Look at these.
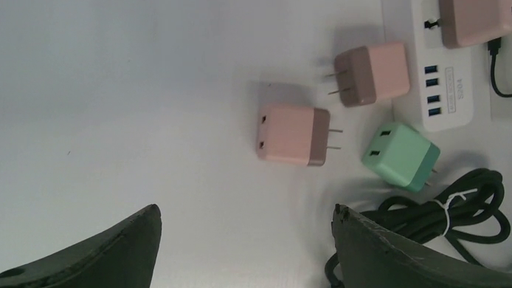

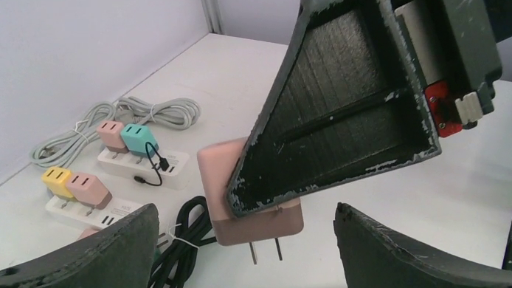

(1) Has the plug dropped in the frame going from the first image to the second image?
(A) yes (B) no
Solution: A
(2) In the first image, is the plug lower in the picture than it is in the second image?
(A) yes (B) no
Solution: B
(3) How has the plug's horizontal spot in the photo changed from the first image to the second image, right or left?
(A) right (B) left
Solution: B
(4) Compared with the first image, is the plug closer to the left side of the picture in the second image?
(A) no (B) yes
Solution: B
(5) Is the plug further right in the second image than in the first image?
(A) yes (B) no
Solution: B
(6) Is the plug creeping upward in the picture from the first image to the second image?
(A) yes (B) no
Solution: B
